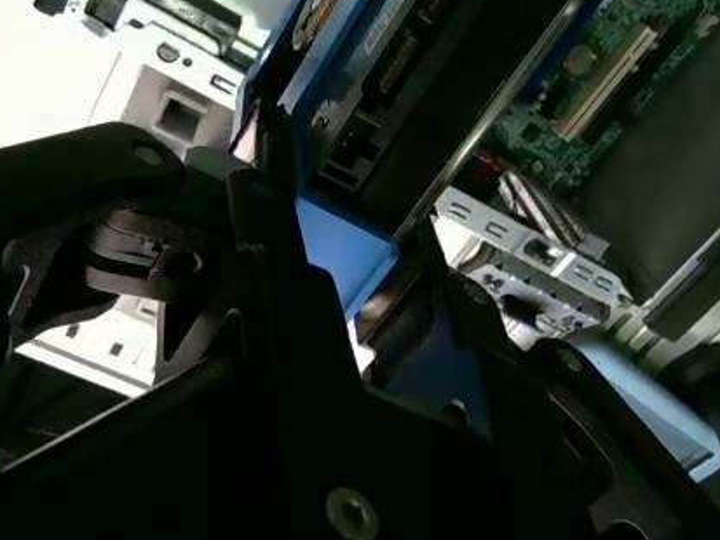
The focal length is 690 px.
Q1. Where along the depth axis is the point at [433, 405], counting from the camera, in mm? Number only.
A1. 110

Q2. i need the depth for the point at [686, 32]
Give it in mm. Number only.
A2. 454

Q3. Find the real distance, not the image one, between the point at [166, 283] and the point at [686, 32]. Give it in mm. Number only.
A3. 450

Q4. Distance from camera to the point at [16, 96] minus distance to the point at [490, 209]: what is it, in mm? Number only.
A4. 113

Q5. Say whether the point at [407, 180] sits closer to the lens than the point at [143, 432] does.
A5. no

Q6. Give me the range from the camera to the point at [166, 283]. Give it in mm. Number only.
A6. 107

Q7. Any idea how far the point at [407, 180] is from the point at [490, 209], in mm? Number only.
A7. 210

